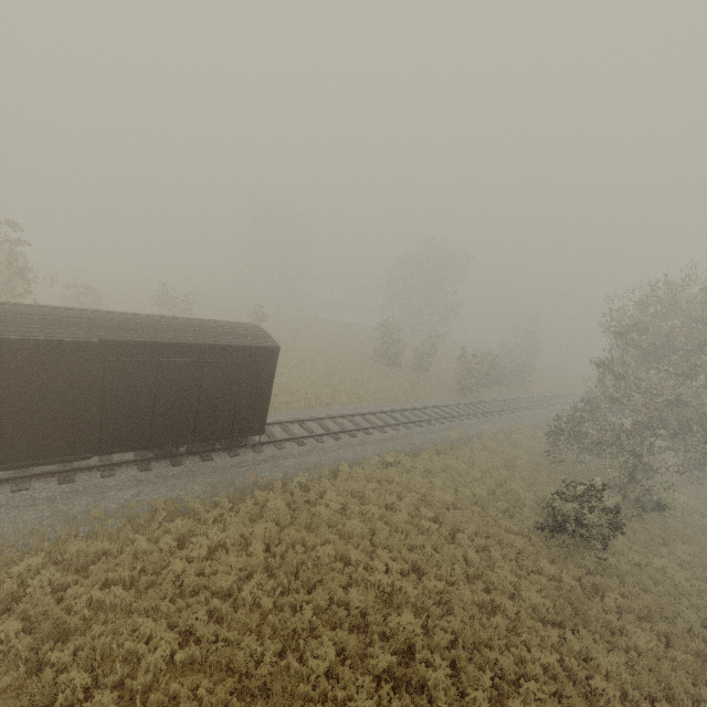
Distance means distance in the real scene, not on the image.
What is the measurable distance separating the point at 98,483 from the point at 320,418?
9.98 m

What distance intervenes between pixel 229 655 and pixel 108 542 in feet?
15.8

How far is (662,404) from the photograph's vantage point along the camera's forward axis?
1709 centimetres

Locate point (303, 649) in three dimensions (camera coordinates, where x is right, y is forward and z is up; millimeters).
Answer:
(-1181, 8305, -6942)

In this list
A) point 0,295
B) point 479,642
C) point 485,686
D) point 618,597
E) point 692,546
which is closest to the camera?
point 485,686

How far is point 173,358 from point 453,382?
91.9ft

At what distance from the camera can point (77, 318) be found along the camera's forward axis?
10156mm

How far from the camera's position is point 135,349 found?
1025 centimetres

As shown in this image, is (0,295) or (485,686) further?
(0,295)

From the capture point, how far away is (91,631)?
25.3 ft

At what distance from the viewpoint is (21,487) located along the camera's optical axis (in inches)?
400

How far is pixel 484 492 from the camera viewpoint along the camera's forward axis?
1575 cm

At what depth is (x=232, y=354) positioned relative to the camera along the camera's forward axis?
12.1 m

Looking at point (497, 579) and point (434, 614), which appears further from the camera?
point (497, 579)

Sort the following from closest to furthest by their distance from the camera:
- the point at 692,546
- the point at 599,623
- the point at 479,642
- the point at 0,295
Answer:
the point at 479,642 → the point at 599,623 → the point at 692,546 → the point at 0,295

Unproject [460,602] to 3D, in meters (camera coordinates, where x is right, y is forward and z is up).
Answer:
(3.12, 10.34, -7.29)

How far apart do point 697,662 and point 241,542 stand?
549 inches

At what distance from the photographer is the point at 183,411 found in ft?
38.4

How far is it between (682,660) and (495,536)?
18.8 ft

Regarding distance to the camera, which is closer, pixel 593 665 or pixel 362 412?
pixel 593 665

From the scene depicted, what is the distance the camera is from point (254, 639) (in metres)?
8.19

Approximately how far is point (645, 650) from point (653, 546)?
661 centimetres

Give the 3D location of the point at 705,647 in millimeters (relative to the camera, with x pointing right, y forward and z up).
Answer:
(10676, 10727, -8933)
